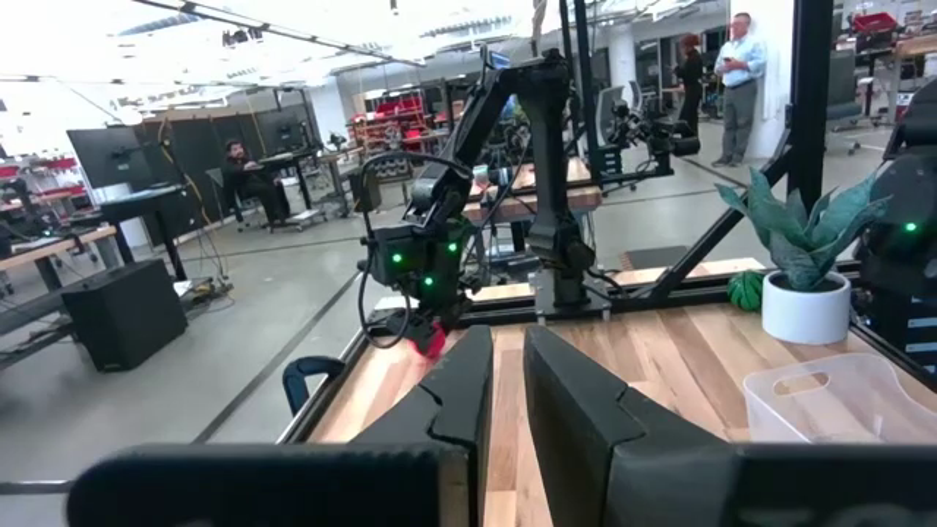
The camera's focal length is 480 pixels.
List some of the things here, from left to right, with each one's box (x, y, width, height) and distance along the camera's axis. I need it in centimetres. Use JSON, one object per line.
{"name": "desk", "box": [0, 225, 119, 66], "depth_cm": 264.0}
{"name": "black speaker box", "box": [61, 259, 126, 113], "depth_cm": 287.6}
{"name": "black computer monitor", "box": [67, 127, 88, 60], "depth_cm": 336.5}
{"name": "desk", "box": [79, 184, 108, 97], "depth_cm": 344.4}
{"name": "black office chair", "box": [206, 168, 58, 65], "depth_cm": 543.6}
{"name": "desk", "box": [258, 151, 57, 58], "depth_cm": 502.0}
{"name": "desk", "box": [306, 259, 631, 268], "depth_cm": 62.4}
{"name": "green potted plant", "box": [717, 168, 172, 177], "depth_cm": 59.3}
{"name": "green yarn ball", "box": [728, 271, 36, 41], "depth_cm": 72.1}
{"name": "clear plastic bin", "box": [744, 353, 193, 91], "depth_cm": 51.1}

